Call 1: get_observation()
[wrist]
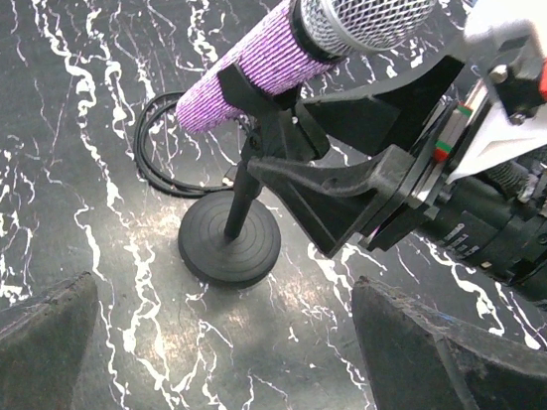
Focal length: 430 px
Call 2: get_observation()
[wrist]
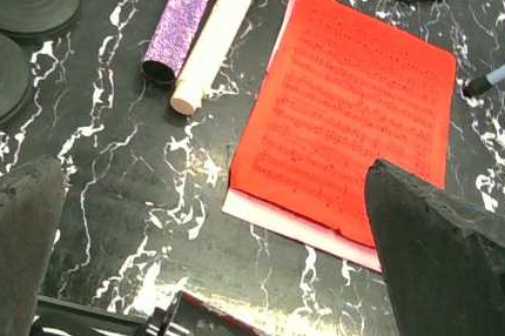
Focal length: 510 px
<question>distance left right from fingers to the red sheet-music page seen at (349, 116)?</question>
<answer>Something like 13.8 centimeters right.</answer>
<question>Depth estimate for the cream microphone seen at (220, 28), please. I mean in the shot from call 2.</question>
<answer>It's 51.9 centimeters away.</answer>
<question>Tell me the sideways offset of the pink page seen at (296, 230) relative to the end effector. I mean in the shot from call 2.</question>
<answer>About 6.9 centimeters right.</answer>
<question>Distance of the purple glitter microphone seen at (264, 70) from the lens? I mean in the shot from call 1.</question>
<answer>Its depth is about 23.5 centimeters.</answer>
